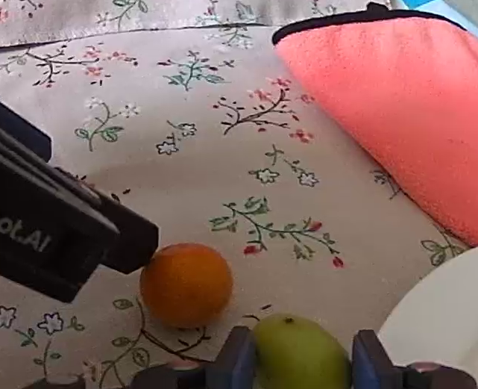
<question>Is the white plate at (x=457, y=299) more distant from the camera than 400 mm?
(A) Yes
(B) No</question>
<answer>(B)</answer>
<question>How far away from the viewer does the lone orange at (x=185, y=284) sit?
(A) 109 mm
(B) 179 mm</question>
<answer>(B)</answer>
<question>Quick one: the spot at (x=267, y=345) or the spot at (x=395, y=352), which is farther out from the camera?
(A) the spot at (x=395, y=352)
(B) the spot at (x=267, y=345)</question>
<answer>(A)</answer>
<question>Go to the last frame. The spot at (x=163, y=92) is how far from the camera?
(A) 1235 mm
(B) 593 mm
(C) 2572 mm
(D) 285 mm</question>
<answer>(D)</answer>
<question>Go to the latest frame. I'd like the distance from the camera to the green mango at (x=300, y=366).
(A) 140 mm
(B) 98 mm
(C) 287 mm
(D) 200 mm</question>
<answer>(A)</answer>
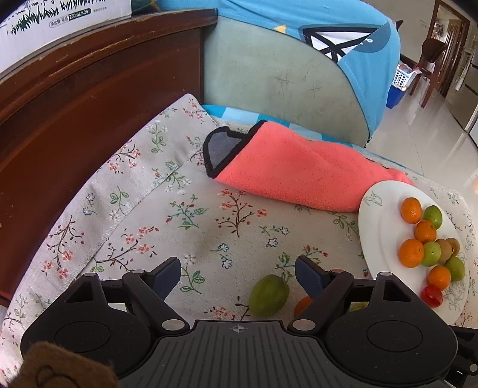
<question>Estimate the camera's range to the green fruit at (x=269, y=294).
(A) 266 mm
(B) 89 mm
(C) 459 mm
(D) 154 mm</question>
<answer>(D)</answer>
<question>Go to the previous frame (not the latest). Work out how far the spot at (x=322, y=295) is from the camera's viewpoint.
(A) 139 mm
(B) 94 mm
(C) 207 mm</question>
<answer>(C)</answer>
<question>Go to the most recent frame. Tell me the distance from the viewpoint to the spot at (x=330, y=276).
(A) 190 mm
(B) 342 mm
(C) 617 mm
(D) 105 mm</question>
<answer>(D)</answer>
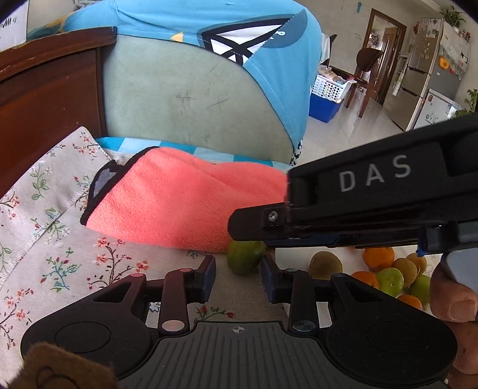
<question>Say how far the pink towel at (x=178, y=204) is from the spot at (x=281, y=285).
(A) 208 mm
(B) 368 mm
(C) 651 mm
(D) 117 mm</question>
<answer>(D)</answer>
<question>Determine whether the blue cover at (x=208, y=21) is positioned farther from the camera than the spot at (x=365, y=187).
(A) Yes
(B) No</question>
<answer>(A)</answer>
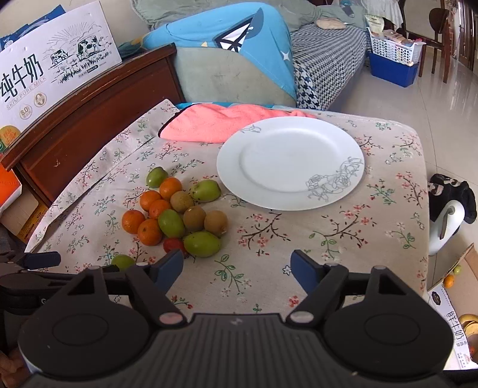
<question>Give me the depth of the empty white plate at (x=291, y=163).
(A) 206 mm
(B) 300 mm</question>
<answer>(B)</answer>
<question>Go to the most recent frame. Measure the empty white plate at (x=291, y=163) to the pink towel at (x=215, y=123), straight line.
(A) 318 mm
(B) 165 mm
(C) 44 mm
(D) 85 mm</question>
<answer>(B)</answer>
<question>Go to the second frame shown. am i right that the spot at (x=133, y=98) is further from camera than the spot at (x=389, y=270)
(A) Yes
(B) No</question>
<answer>(A)</answer>
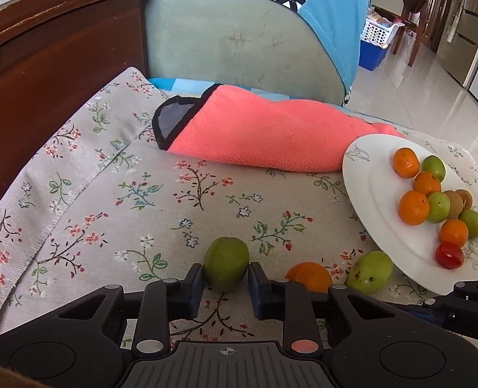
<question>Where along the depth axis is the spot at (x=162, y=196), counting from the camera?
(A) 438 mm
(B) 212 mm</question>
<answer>(B)</answer>
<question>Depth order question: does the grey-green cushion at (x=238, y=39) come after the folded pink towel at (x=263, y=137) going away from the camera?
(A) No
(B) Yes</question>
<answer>(B)</answer>
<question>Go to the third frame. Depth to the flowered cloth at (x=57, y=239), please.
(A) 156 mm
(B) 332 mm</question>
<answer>(A)</answer>
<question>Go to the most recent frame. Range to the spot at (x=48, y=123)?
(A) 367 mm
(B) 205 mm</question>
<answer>(B)</answer>
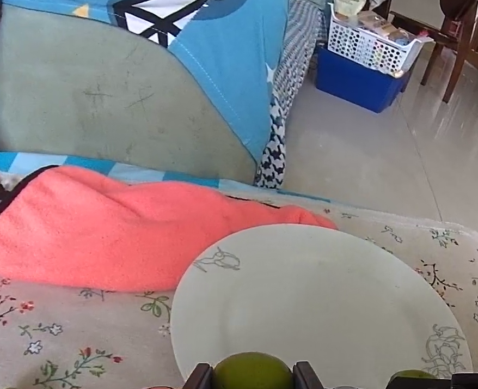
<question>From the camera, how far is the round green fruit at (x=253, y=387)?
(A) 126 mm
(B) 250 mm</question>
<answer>(A)</answer>
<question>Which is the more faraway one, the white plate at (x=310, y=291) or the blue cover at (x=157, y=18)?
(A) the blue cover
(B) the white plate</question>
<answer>(A)</answer>
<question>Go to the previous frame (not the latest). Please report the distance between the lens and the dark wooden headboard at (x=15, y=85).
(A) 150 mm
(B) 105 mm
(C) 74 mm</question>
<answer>(A)</answer>
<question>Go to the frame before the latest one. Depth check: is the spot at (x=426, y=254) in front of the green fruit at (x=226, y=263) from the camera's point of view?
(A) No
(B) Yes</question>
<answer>(A)</answer>
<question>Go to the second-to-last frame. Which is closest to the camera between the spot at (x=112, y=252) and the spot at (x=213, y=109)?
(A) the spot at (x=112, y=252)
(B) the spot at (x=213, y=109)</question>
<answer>(A)</answer>
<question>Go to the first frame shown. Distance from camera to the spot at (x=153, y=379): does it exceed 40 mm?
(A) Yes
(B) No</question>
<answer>(A)</answer>
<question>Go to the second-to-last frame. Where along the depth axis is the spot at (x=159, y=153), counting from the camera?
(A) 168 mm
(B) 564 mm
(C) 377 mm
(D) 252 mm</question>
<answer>(D)</answer>
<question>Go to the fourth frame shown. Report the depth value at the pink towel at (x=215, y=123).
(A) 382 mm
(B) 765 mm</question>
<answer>(A)</answer>
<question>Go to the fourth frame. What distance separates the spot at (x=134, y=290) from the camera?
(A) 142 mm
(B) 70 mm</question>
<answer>(B)</answer>
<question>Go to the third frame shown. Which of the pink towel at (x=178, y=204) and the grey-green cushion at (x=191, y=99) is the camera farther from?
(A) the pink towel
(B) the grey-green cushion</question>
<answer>(B)</answer>
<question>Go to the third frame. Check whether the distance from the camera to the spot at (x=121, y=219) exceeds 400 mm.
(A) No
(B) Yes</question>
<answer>(A)</answer>
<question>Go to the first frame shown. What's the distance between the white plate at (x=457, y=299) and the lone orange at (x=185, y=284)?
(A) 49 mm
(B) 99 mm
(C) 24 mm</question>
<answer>(B)</answer>
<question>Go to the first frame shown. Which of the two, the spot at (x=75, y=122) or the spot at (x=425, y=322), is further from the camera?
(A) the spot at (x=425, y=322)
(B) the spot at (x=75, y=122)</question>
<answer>(B)</answer>
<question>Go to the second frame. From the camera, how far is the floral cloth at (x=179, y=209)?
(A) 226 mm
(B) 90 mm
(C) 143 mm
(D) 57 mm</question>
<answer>(A)</answer>
